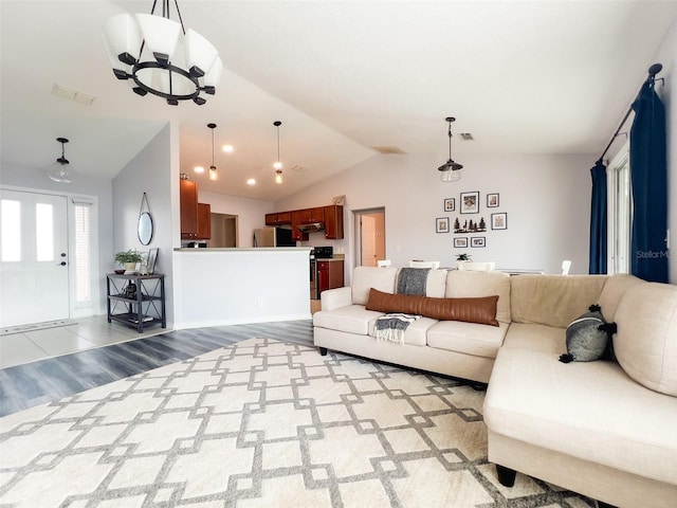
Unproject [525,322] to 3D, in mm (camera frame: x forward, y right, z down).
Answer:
(2480, 1566, 572)

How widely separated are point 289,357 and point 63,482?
1761mm

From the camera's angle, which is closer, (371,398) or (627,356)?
(627,356)

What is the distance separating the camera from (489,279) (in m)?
2.67

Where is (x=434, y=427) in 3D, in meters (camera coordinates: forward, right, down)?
(1.76, 0.57, 1.03)

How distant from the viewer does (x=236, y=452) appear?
1564 mm

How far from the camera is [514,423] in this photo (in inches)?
47.6

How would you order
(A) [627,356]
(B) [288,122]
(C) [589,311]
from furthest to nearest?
1. (B) [288,122]
2. (C) [589,311]
3. (A) [627,356]

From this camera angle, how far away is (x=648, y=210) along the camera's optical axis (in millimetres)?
1871

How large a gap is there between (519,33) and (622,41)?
0.66 meters

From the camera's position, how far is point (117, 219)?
17.3 ft

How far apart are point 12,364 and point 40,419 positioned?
156 cm

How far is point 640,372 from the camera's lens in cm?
130

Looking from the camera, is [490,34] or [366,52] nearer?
[490,34]

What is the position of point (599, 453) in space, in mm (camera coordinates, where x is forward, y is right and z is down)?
(1066, 940, 719)

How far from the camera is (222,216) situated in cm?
793

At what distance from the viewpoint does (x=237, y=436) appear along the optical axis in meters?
1.70

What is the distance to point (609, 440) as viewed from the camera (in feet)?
3.44

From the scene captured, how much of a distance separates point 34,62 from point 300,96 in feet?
8.33

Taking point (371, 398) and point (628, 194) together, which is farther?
point (628, 194)

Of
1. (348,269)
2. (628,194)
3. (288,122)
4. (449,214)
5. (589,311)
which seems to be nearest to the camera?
(589,311)

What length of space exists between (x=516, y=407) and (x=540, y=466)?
0.27m

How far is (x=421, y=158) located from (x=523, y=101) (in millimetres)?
2795
